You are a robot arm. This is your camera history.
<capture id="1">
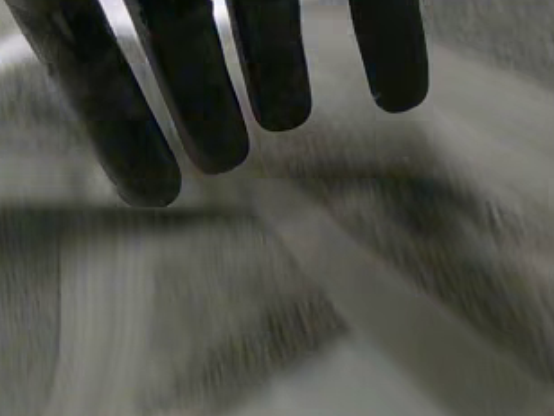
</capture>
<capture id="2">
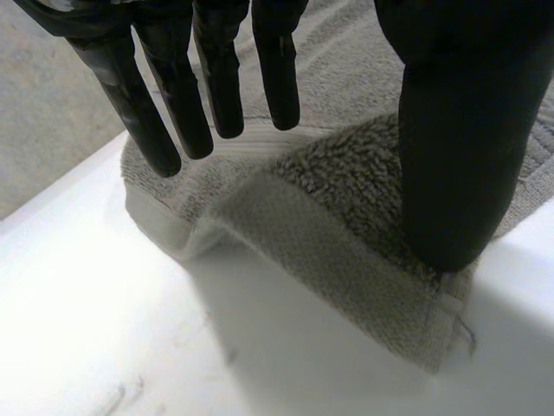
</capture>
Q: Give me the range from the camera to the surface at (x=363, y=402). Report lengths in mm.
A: 87
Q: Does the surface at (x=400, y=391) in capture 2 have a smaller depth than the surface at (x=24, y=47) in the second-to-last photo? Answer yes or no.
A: yes
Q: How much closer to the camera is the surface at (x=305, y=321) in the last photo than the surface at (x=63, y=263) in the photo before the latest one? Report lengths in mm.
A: 157
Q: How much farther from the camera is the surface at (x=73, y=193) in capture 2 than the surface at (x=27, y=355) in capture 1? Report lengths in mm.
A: 184
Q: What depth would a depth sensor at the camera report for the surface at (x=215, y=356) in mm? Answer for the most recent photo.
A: 117
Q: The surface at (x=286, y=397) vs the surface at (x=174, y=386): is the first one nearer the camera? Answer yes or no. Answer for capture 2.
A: yes
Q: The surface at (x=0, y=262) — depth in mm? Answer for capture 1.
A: 268
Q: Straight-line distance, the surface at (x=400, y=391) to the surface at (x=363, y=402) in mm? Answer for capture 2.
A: 10
